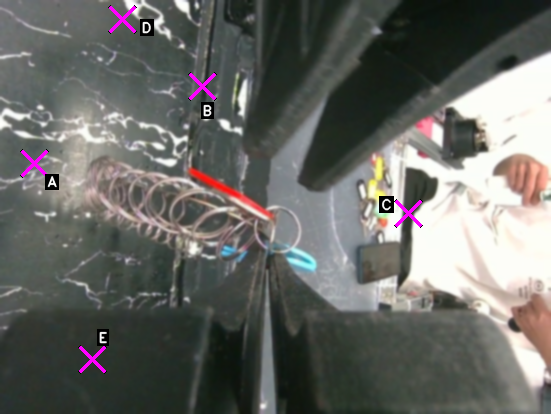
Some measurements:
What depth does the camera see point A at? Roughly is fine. Roughly 28 cm.
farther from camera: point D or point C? Point C is deeper.
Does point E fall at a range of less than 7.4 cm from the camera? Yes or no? yes
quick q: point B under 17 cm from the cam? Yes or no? no
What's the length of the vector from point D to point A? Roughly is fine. They're about 17 cm apart.
